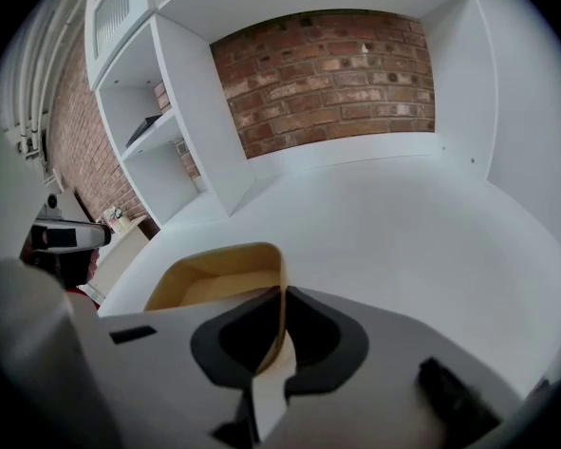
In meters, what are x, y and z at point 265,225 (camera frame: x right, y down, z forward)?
(-0.028, 0.002, 0.265)

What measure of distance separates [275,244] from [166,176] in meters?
0.48

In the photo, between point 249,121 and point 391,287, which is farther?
point 249,121

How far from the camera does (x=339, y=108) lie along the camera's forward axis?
15.11 inches

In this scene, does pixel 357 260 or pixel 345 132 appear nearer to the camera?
pixel 357 260

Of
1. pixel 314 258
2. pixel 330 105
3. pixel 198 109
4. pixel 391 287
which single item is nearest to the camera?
pixel 391 287

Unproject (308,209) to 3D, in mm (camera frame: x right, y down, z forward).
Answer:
(54, -29, 267)

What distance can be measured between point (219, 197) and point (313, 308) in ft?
0.96

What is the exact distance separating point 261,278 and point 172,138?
515mm

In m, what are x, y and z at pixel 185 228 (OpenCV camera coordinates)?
(-0.256, 0.013, 0.347)

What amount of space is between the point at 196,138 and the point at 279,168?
0.919 feet

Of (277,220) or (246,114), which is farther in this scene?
(246,114)

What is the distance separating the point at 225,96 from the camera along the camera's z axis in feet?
1.27

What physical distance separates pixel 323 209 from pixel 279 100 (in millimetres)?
426

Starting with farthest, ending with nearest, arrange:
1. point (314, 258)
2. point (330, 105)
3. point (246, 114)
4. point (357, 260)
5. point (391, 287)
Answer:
point (246, 114) > point (330, 105) > point (314, 258) > point (357, 260) > point (391, 287)

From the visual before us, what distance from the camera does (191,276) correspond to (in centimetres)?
16.4

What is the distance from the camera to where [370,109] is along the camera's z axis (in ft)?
1.19

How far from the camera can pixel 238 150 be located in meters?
0.40

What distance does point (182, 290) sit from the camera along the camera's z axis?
0.523 feet

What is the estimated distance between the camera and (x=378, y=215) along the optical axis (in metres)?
0.20

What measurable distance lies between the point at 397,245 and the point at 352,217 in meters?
0.08

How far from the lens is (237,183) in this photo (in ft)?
1.25

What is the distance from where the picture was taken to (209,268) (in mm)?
163
